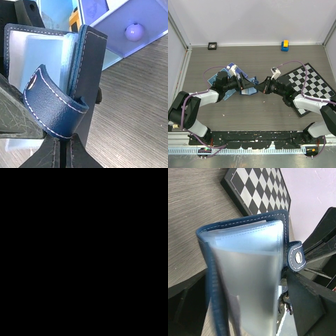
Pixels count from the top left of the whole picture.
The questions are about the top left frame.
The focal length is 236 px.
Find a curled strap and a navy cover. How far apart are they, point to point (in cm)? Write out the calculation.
Curled strap: at (52, 106), depth ≈ 11.7 cm
Navy cover: at (93, 66), depth ≈ 13.3 cm
Offset across the image ≈ 3.2 cm
Depth offset = 13.3 − 11.7 = 1.6 cm
Distance = √(offset across the image² + depth offset²) = √(3.2² + 1.6²) = 3.6 cm
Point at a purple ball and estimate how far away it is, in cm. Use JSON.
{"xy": [134, 31], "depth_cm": 24.1}
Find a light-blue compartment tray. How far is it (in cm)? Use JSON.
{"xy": [147, 17], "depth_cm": 23.3}
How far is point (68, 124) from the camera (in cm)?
11.8
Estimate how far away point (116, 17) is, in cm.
22.8
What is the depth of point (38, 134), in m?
0.135
